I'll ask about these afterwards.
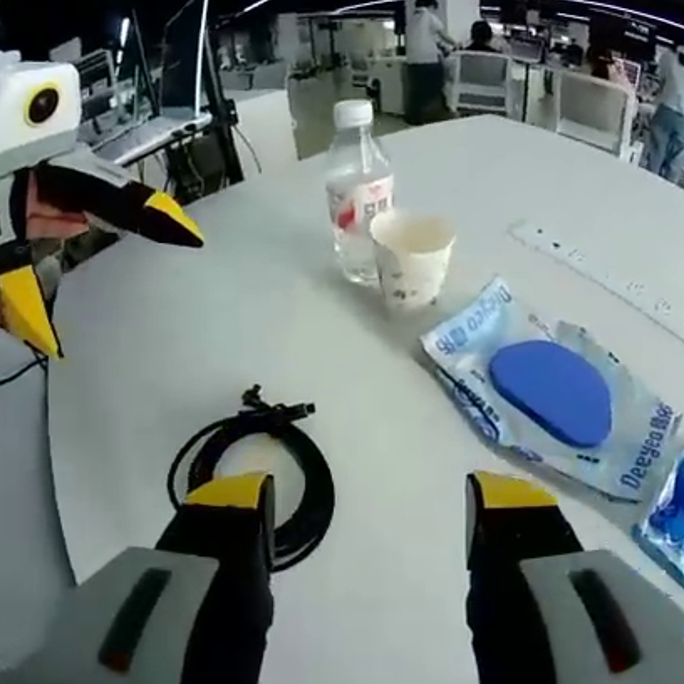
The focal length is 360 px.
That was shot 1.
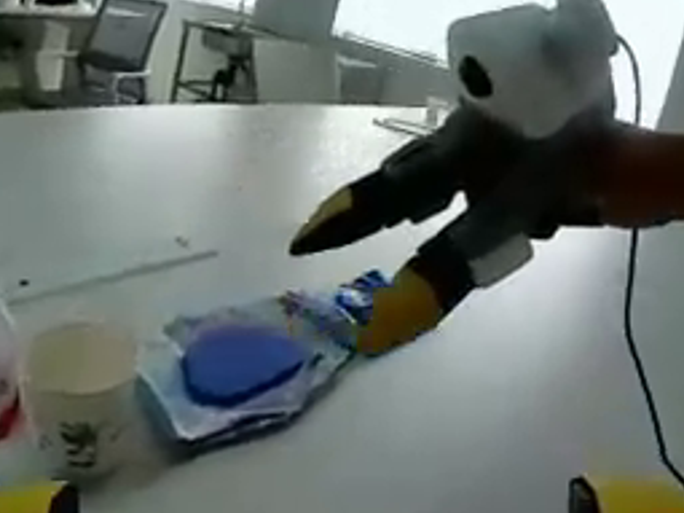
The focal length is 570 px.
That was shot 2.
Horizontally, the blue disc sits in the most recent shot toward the left.
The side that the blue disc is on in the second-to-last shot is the right.
